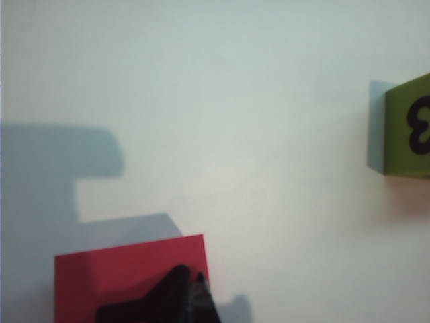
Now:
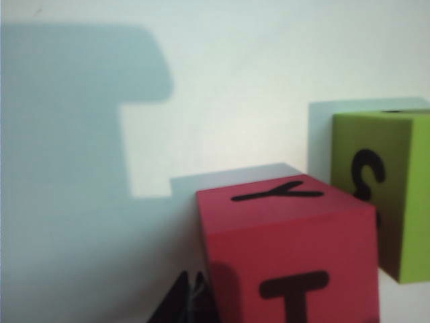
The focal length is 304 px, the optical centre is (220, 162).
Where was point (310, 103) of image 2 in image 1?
[370, 80]
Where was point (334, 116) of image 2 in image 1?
[386, 93]
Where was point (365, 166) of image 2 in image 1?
[421, 109]
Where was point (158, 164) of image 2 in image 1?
[260, 104]
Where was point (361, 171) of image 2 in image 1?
[417, 114]
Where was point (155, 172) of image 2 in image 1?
[257, 110]
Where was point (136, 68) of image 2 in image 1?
[255, 34]
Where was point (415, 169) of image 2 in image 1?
out of view
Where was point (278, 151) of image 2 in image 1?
[347, 110]
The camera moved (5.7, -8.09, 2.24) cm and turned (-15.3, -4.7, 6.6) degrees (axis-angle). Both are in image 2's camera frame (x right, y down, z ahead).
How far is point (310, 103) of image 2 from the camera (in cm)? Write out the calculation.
Same point in image 1: (370, 80)
Lens distortion: small
With the camera's turn undone = (370, 80) rotated by (15.3, 4.7, -6.6) degrees = (407, -46)
Parallax in y = -46 - 103 = -149 px
Pixels from centre = -46 - 162 = -208 px
Depth = (focal length * move down - pixels from centre * move ahead) / parallax = (304 * (-8.09) - (-208) * 2.24) / (-149) = (-2459.36 - (-465.92)) / (-149) = -1993.44 / (-149) = 13.4 cm
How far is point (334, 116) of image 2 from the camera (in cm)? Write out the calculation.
Same point in image 1: (386, 93)
Lens distortion: small
With the camera's turn undone = (386, 93) rotated by (15.3, 4.7, -6.6) degrees = (427, -31)
Parallax in y = -31 - 116 = -147 px
Pixels from centre = -31 - 162 = -193 px
Depth = (focal length * move down - pixels from centre * move ahead) / parallax = (304 * (-8.09) - (-193) * 2.24) / (-147) = (-2459.36 - (-432.32)) / (-147) = -2027.04 / (-147) = 13.8 cm
